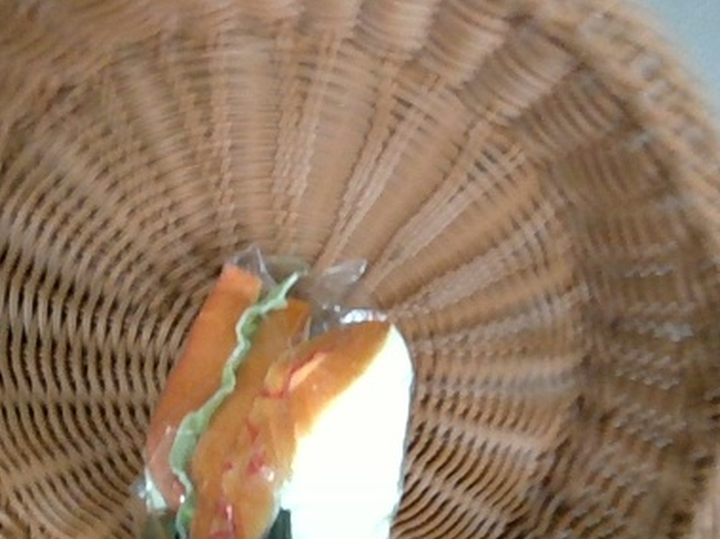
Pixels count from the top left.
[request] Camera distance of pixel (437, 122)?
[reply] Its depth is about 22.4 cm.
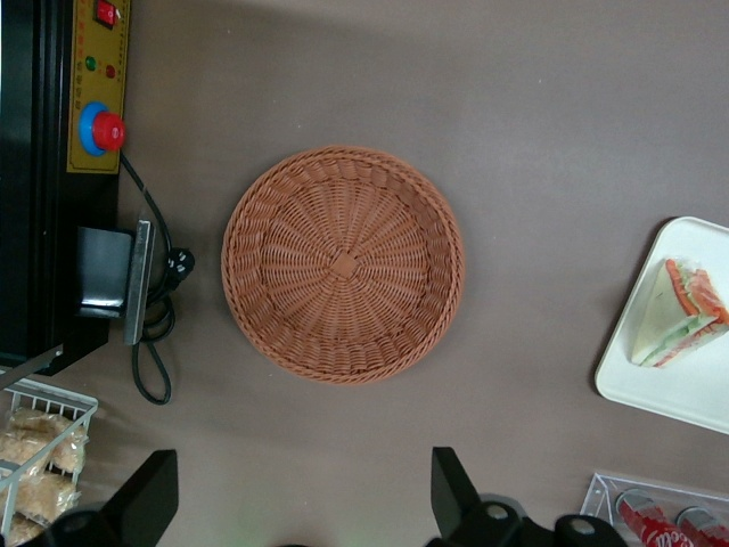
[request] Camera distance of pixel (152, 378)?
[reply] Its depth is about 61.8 cm.
